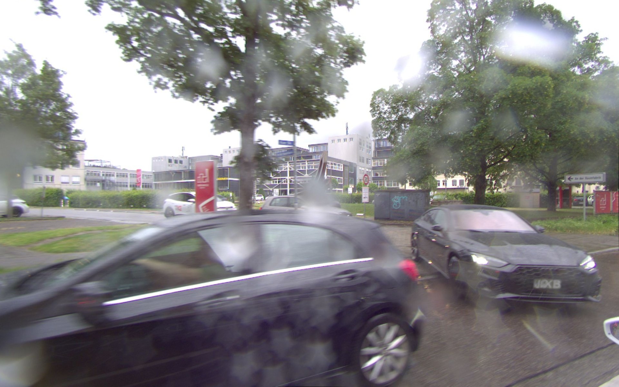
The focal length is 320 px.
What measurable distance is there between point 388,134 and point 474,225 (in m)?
20.2

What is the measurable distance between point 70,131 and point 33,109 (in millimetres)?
2298

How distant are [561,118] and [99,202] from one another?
4849cm

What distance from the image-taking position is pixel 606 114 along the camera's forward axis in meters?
16.0

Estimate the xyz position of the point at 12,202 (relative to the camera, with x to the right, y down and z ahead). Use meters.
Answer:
(-18.79, 0.40, 19.89)

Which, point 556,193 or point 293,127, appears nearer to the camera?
point 293,127

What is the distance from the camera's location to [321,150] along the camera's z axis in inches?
1156

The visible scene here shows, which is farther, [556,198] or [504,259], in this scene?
[556,198]

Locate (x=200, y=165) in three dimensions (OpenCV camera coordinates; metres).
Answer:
(-4.16, -1.09, 11.83)

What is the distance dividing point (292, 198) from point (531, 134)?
11.9m

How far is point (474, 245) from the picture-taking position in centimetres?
473

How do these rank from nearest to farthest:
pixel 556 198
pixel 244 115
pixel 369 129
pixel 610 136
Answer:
pixel 244 115
pixel 610 136
pixel 556 198
pixel 369 129

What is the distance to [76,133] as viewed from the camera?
19.0 meters

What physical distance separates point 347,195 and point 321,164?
794 inches

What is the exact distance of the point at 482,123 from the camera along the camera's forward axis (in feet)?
50.1

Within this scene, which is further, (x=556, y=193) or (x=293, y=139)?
(x=556, y=193)

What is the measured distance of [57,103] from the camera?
17.6 metres

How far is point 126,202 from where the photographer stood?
126ft

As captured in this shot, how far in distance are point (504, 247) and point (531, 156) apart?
14.2 meters

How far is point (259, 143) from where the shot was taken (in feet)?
23.6

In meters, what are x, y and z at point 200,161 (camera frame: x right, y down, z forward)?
(-4.15, -1.25, 11.82)

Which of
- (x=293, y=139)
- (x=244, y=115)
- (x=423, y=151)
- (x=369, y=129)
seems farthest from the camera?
(x=369, y=129)

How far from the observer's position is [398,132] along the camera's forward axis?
879 inches
